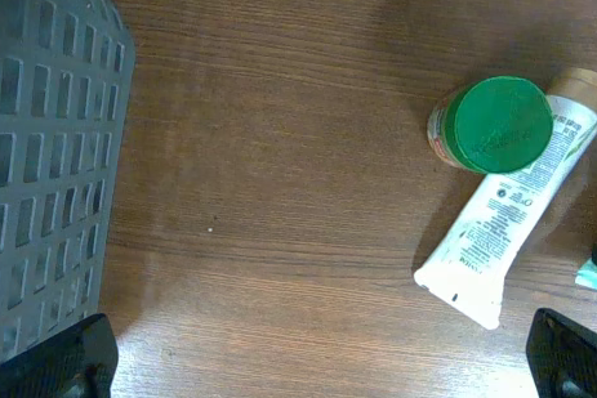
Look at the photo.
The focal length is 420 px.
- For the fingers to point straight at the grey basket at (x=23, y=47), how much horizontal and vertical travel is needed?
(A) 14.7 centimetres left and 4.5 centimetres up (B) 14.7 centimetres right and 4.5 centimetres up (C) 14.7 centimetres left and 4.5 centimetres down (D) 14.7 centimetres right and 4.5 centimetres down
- (A) 14.7 centimetres left and 4.5 centimetres up
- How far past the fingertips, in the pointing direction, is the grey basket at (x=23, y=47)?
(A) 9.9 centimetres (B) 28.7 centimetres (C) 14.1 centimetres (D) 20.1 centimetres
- (C) 14.1 centimetres
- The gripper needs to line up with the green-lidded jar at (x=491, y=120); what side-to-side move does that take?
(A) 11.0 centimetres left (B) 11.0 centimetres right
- (B) 11.0 centimetres right
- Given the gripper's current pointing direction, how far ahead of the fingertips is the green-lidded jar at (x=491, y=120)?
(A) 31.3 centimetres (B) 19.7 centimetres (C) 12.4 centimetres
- (B) 19.7 centimetres
